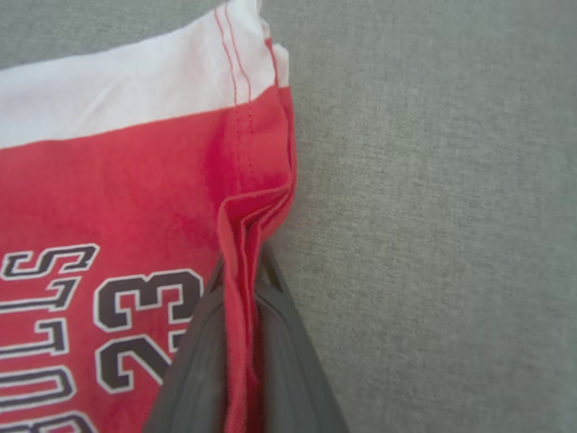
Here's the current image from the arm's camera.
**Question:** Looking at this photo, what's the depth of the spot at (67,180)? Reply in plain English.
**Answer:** The camera sees the spot at (67,180) at a depth of 9.9 cm.

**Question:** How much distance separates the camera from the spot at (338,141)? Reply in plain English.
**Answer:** The spot at (338,141) appears at a camera distance of 10.7 cm.

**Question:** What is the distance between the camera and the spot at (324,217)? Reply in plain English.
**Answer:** Seen from the camera, the spot at (324,217) lies at a depth of 10.0 cm.

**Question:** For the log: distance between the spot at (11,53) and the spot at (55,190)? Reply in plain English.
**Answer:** Taking depth into account, the spot at (11,53) and the spot at (55,190) are 6.7 cm apart.

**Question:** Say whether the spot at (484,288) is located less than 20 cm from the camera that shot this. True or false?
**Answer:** True.

